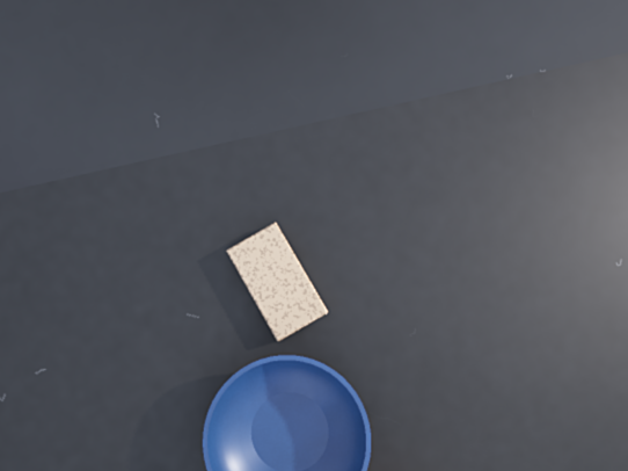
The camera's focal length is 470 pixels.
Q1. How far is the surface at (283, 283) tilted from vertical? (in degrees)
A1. 90 degrees

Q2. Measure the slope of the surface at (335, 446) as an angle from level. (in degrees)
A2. 30 degrees

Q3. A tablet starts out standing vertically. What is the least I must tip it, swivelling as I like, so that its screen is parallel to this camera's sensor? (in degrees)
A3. 78 degrees

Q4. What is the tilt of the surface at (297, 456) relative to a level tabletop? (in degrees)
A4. 0 degrees

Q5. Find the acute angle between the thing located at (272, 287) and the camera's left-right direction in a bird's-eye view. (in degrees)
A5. 60 degrees

